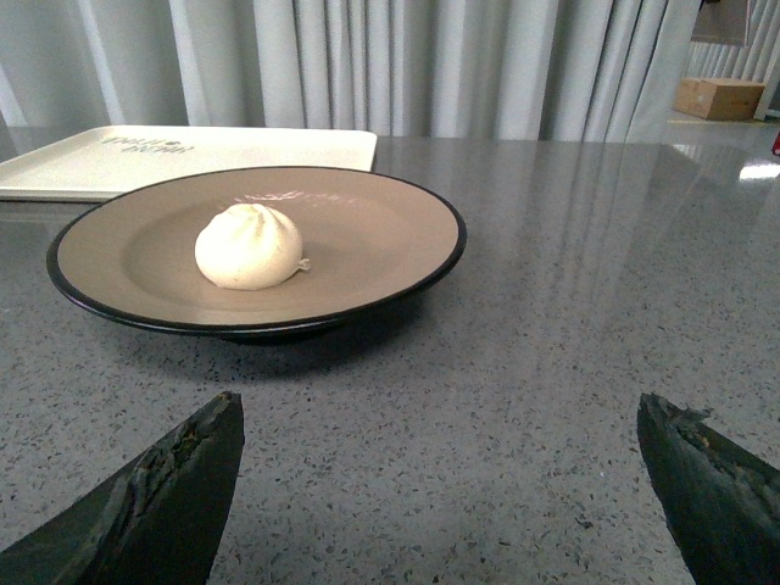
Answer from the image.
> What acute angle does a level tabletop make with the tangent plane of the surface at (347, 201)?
Approx. 38°.
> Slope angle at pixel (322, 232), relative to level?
Approx. 13°.
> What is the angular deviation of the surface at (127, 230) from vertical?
Approx. 57°.
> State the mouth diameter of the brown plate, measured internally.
Approx. 19.9 cm.
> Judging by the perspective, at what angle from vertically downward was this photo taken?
Approx. 61°.
